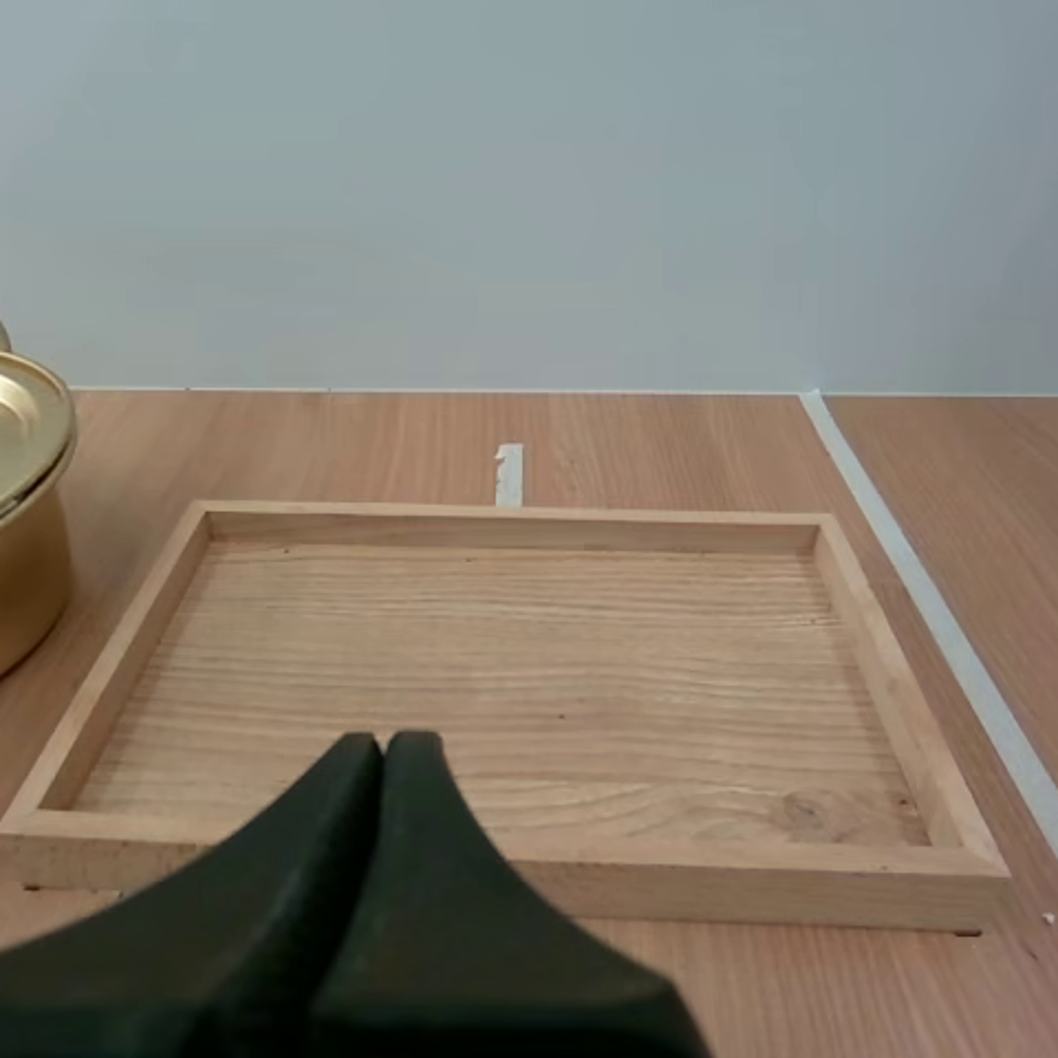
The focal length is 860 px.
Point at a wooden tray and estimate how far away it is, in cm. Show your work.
Position in the image: (677, 706)
Edge pixels: (78, 693), (935, 724)
Size in the image = √((935 − 78)² + (724 − 693)²) = 858 px
Physical size ≈ 26.1 cm
Depth = focal length × physical size / size in the image = 860 × 26.1 / 858 = 26.2 cm
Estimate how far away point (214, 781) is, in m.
0.256
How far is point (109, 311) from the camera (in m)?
0.464
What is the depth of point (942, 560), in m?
0.351
